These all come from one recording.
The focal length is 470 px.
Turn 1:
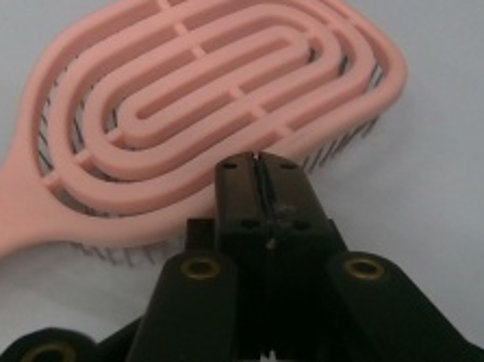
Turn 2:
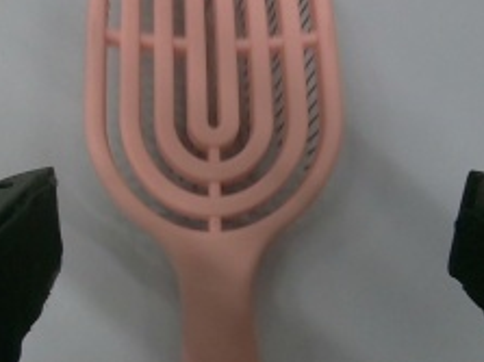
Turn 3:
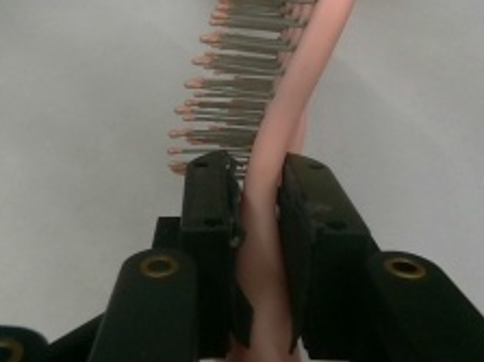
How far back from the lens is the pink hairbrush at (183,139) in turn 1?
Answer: I'd estimate 0.118 m.
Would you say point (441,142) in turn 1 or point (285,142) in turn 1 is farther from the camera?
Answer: Point (441,142) in turn 1 is farther.
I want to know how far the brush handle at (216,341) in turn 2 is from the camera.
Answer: Around 0.128 m.
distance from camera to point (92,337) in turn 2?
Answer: Its depth is about 0.147 m.
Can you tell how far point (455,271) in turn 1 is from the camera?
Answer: About 0.151 m.
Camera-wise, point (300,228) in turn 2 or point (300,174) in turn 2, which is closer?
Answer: It looks like point (300,174) in turn 2 is nearer.
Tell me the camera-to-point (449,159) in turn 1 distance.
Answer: 0.168 m or so.
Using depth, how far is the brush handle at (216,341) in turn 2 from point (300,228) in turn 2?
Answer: About 0.053 m apart.
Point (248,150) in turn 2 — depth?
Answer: Point (248,150) in turn 2 sits about 0.135 m away.
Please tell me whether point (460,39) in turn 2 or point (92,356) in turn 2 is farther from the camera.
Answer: Point (460,39) in turn 2 sits farther back.
